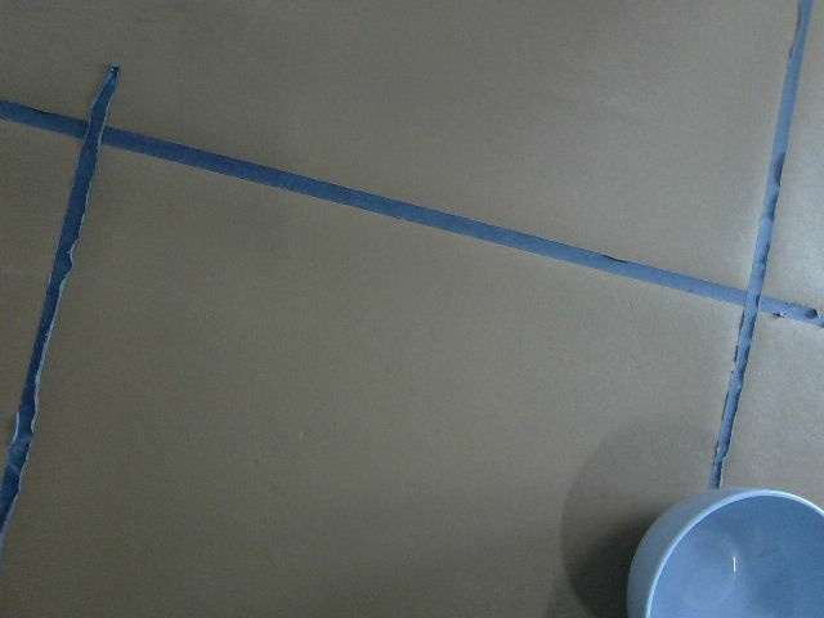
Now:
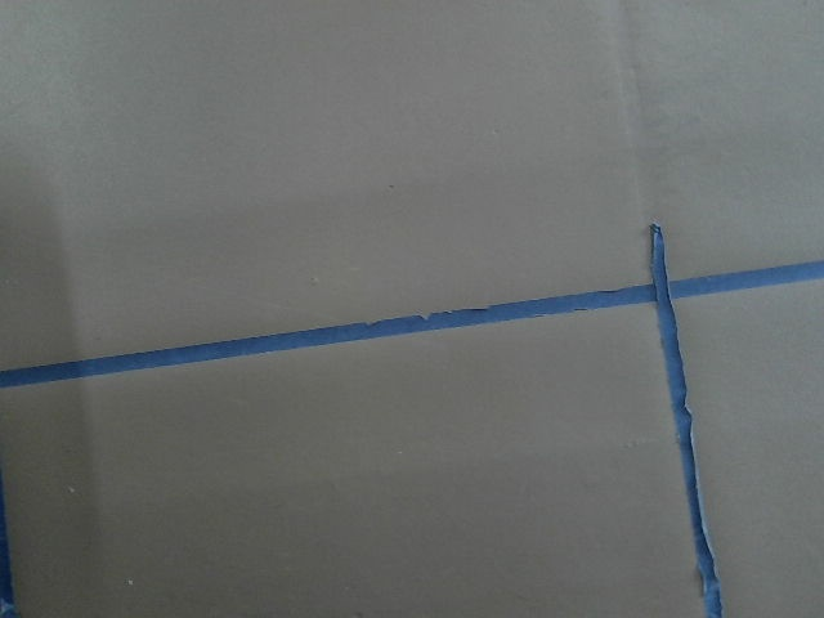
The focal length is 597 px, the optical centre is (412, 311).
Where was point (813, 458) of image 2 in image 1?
[177, 348]
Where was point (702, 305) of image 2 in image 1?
[128, 162]
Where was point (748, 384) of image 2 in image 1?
[143, 255]
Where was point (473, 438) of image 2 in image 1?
out of view
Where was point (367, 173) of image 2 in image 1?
out of view
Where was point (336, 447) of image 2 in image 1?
out of view
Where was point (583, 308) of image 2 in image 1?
[3, 116]
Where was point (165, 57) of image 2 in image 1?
out of view
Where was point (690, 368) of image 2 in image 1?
[90, 218]
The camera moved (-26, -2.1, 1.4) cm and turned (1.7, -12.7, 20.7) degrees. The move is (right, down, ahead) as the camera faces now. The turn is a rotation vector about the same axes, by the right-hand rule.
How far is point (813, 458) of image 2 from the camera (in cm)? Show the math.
Match in image 1: (177, 348)
Lens distortion: small
Corrected for the turn = (177, 348) rotated by (-1.7, 12.7, -20.7) degrees = (346, 417)
Shift in x = 346 − 813 = -467 px
Pixels from centre = 346 − 412 = -66 px
Depth = (focal length × move right − pixels from centre × move ahead) / shift = (597 × (-26) − (-66) × 1.4) / (-467) = (-15522 − (-92.4)) / (-467) = -15429.6 / (-467) = 33.0 cm
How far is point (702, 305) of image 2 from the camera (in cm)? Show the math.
Match in image 1: (128, 162)
Lens distortion: small
Corrected for the turn = (128, 162) rotated by (-1.7, 12.7, -20.7) degrees = (248, 270)
Shift in x = 248 − 702 = -454 px
Pixels from centre = 248 − 412 = -164 px
Depth = (focal length × move right − pixels from centre × move ahead) / shift = (597 × (-26) − (-164) × 1.4) / (-454) = (-15522 − (-229.6)) / (-454) = -15292.4 / (-454) = 33.7 cm
